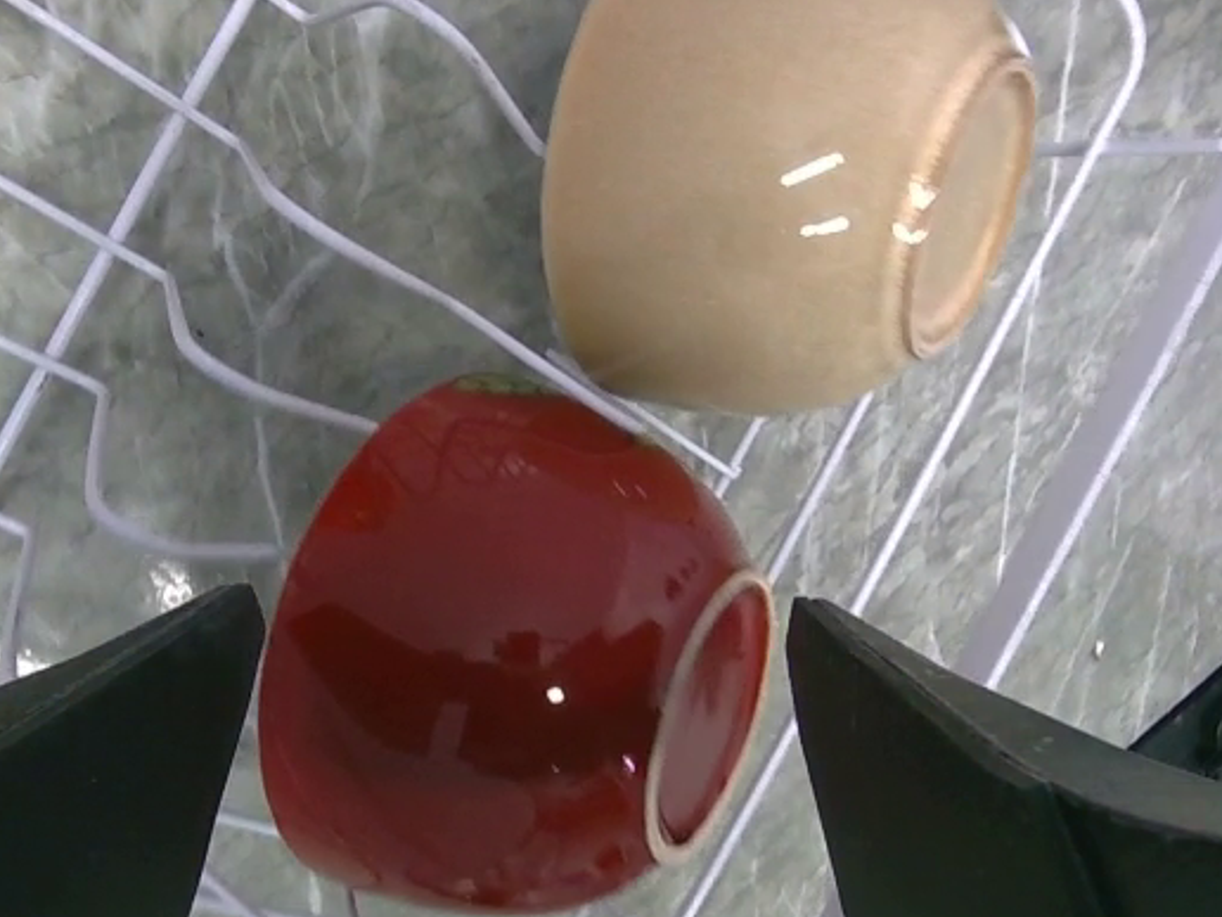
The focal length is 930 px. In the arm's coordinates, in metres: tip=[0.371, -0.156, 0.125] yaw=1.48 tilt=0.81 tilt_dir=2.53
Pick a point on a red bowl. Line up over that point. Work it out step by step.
Red bowl: at (489, 712)
Where the gripper would land: (517, 610)
Offset right in the image ≈ -0.006 m
Offset up in the image ≈ -0.016 m
Image right, in the arm's axes = (cos(yaw), sin(yaw)) = (cos(1.48), sin(1.48)) = (0.091, 0.996)
Image up, in the arm's axes = (-sin(yaw), cos(yaw)) = (-0.996, 0.091)
Move = offset right × image right + offset up × image up = -0.006 × (0.091, 0.996) + (-0.016) × (-0.996, 0.091) = (0.015, -0.007) m
New position = tip + move = (0.371, -0.156) + (0.015, -0.007) = (0.386, -0.163) m
Distance to move = √(0.015² + (-0.007)²) = 0.017 m
Lined up before the move (within 0.02 m)? 0.017 < 0.02, so yes
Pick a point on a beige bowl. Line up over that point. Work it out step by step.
Beige bowl: at (751, 188)
Where the gripper would land: (517, 610)
Offset right in the image ≈ 0.045 m
Offset up in the image ≈ 0.069 m
Image right, in the arm's axes = (cos(yaw), sin(yaw)) = (cos(1.48), sin(1.48)) = (0.091, 0.996)
Image up, in the arm's axes = (-sin(yaw), cos(yaw)) = (-0.996, 0.091)
Move = offset right × image right + offset up × image up = 0.045 × (0.091, 0.996) + 0.069 × (-0.996, 0.091) = (-0.065, 0.051) m
New position = tip + move = (0.371, -0.156) + (-0.065, 0.051) = (0.306, -0.105) m
Distance to move = √((-0.065)² + 0.051²) = 0.083 m
Lined up before the move (within 0.02 m)? 0.083 ≥ 0.02, so no
